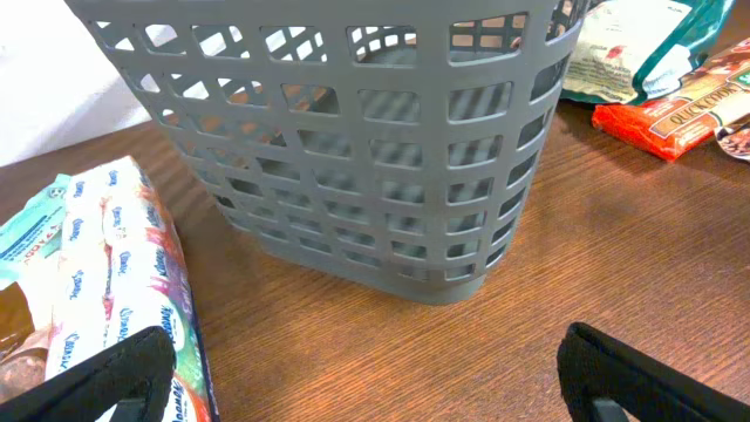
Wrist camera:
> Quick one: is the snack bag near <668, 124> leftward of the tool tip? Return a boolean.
false
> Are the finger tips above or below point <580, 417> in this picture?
above
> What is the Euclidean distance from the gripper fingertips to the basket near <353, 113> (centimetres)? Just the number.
9.5
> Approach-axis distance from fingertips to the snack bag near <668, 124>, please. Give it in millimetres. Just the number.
266
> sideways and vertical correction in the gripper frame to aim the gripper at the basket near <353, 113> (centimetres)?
left by 0.8 / up by 4.1
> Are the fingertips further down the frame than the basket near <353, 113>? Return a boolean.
true
